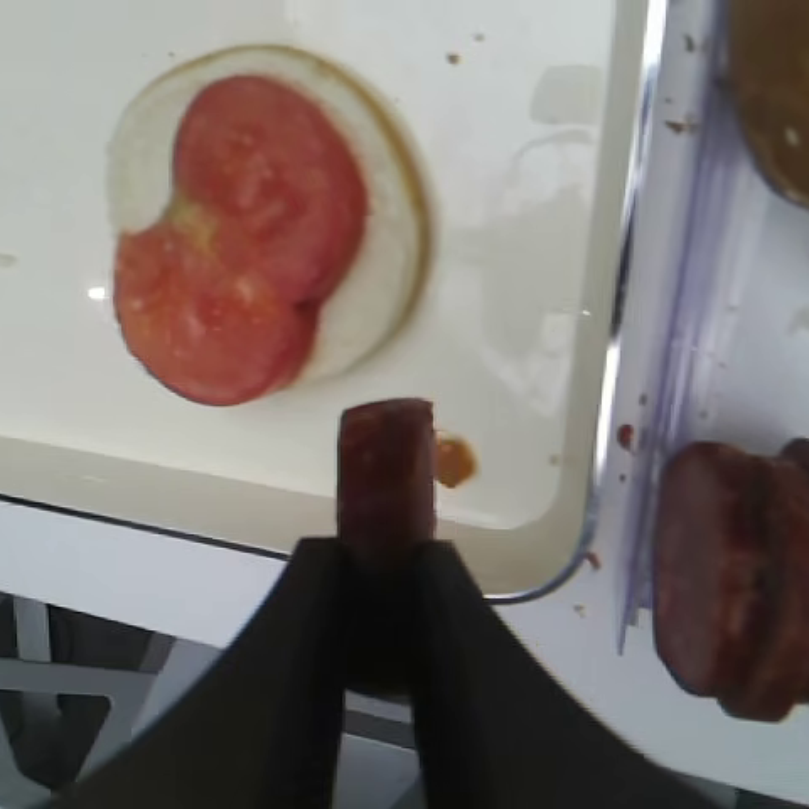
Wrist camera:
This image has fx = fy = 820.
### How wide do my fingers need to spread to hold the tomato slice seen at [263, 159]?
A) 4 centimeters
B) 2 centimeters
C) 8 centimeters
A

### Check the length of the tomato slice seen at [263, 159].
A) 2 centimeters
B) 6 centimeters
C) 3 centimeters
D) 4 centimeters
B

